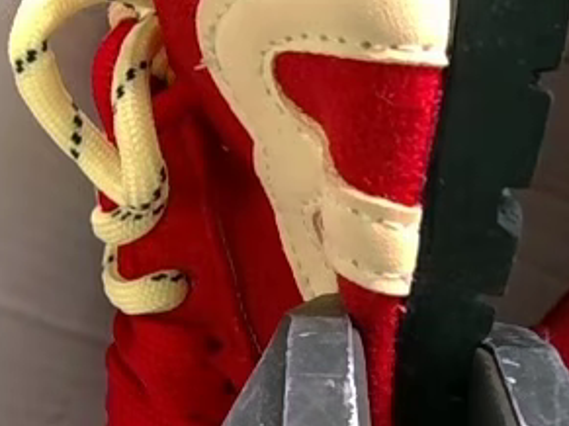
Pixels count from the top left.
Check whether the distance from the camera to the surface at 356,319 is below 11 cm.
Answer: Yes
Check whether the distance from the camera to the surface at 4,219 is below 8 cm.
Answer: No
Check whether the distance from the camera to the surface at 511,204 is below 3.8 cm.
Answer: No
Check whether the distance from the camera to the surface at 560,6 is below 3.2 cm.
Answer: No
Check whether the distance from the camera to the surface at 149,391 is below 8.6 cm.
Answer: No
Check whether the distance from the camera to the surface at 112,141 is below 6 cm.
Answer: No
